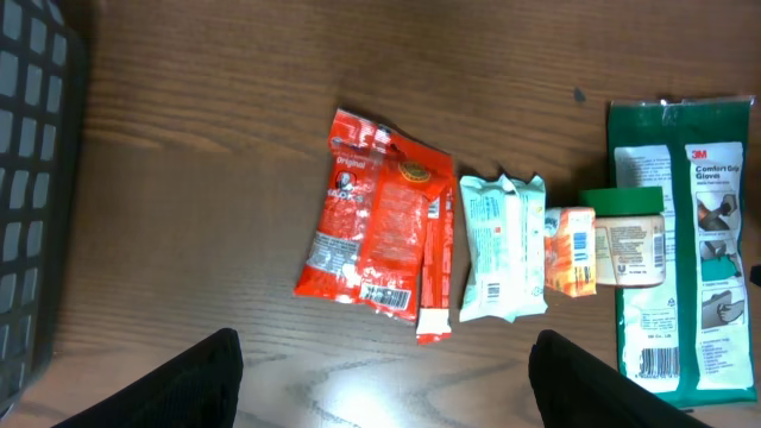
1. Suppose the image is rotated so its right edge becomes the top edge. Would the green-lidded jar be above or below the red snack packet seen at (389, 176)?
Above.
2. Would pushing the green-lidded jar to the left, as seen from the camera, move it toward the red snack packet seen at (389, 176)?
Yes.
